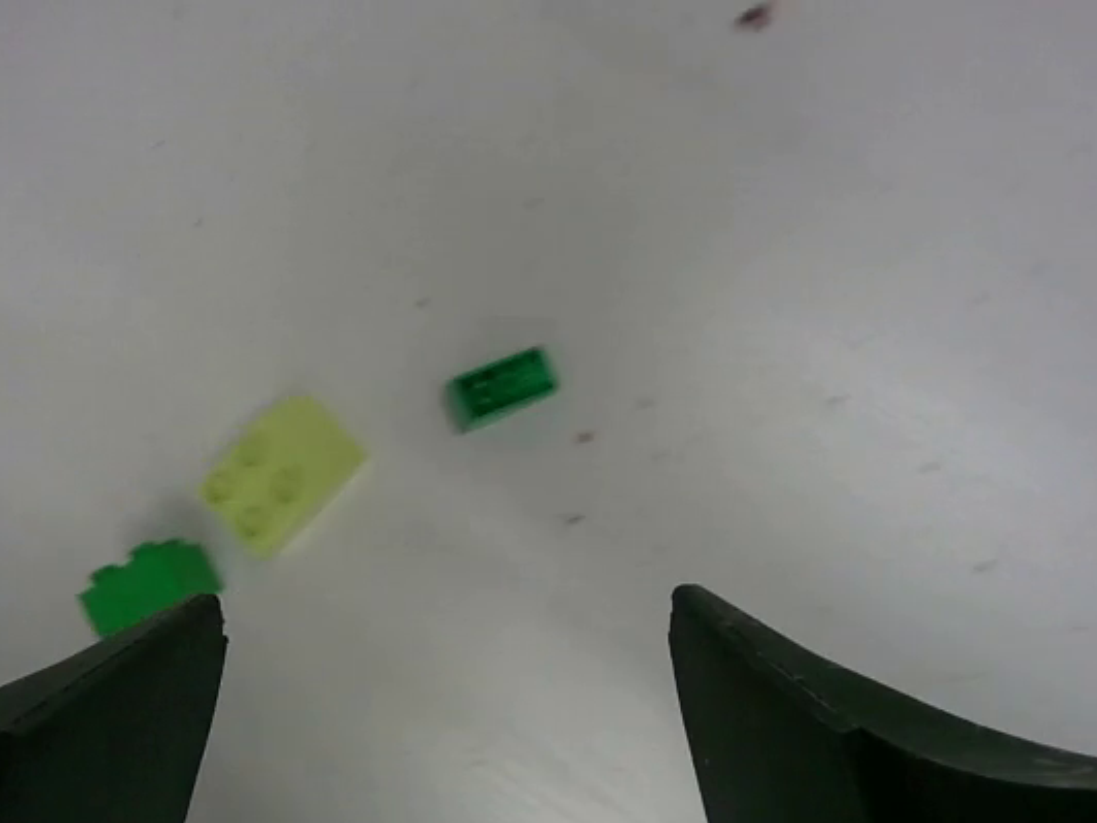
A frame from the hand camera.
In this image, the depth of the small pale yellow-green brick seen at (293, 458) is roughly 26.0 centimeters.
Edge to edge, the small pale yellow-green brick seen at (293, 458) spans 3.4 centimeters.
